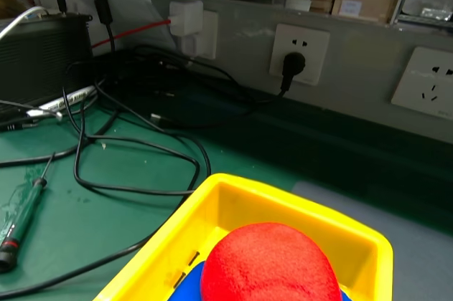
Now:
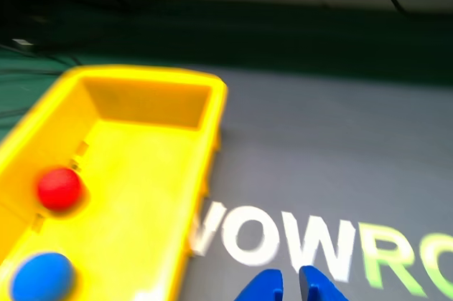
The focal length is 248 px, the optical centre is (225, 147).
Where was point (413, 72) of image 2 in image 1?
out of view
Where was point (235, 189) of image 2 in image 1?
out of view
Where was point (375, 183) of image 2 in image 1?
out of view
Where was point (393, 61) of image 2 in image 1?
out of view
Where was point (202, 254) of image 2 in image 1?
out of view
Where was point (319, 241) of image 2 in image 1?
out of view
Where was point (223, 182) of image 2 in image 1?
out of view
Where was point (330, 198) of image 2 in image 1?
out of view
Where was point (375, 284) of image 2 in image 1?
out of view
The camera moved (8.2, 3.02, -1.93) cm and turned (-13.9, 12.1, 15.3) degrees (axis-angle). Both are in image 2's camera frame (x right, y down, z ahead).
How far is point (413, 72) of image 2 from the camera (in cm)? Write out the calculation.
Same point in image 1: out of view, so can't triangulate
Depth ≈ 32.5 cm
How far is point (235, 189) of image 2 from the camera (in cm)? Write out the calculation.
Same point in image 1: out of view, so can't triangulate
Depth ≈ 22.4 cm
